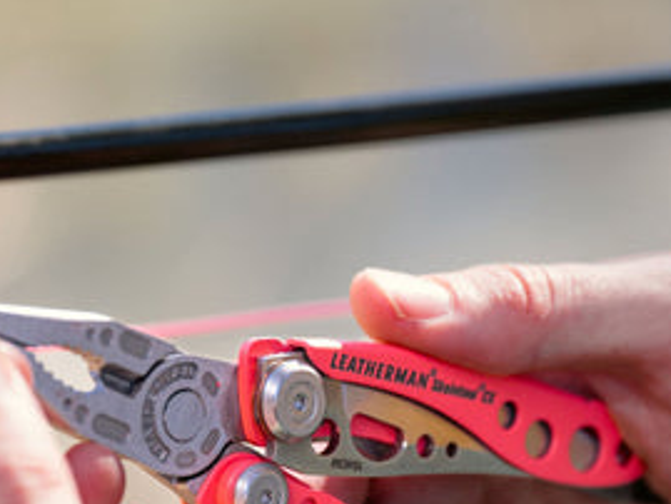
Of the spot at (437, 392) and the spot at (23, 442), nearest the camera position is the spot at (23, 442).
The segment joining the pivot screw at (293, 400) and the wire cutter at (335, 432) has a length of 1.8 cm.
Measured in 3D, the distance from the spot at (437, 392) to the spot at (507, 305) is 2.3 cm.
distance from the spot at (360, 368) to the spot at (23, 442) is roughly 8.9 cm
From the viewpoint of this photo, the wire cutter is 38.4 cm away.
